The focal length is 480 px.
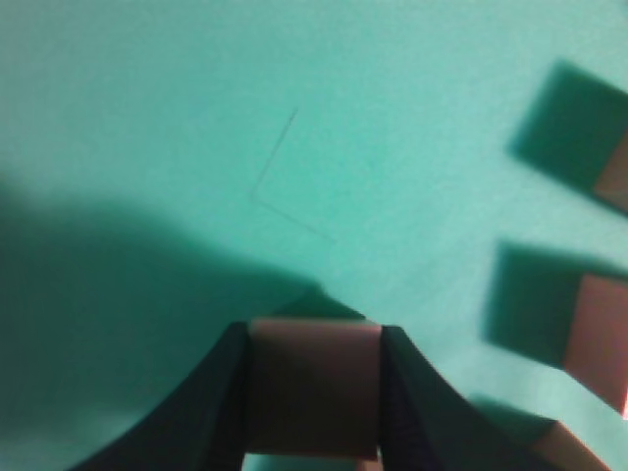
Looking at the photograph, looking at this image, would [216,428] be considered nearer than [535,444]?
Yes

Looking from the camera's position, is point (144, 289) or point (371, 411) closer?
point (371, 411)

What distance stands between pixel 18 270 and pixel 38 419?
4.5 cm

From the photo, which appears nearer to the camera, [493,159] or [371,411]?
[371,411]

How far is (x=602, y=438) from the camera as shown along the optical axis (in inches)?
5.78

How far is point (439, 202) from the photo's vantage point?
0.142 metres

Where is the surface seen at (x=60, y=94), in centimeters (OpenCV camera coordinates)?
(-7.4, -3.6, 14.1)

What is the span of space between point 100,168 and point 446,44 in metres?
0.107

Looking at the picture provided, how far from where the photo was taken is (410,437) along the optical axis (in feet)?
0.286

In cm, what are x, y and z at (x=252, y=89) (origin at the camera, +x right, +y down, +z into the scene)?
(-1.9, -3.7, 14.1)

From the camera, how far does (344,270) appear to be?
0.143m

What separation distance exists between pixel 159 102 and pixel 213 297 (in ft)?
0.195

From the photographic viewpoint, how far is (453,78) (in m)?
0.141

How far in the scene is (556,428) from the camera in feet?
0.471

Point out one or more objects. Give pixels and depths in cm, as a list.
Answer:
- held cube (312, 393): 10.5 cm

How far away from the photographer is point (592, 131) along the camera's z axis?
14.1 centimetres

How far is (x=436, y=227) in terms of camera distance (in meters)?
0.143

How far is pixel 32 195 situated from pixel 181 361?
0.214 ft
